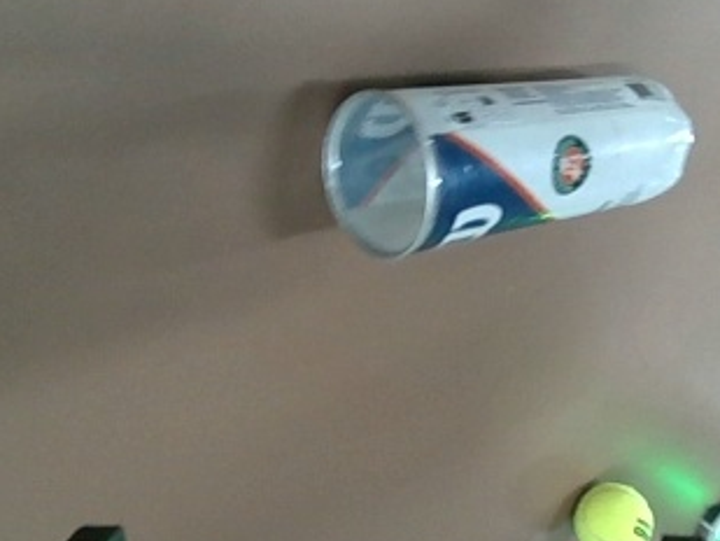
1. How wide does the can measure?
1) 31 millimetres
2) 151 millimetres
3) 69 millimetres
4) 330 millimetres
3) 69 millimetres
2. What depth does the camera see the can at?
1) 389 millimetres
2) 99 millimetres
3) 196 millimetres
1) 389 millimetres
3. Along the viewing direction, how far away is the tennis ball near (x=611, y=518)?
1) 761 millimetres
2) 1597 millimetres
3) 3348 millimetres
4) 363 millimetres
1) 761 millimetres
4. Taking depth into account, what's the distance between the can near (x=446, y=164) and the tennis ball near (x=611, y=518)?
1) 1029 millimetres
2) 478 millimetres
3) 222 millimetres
2) 478 millimetres
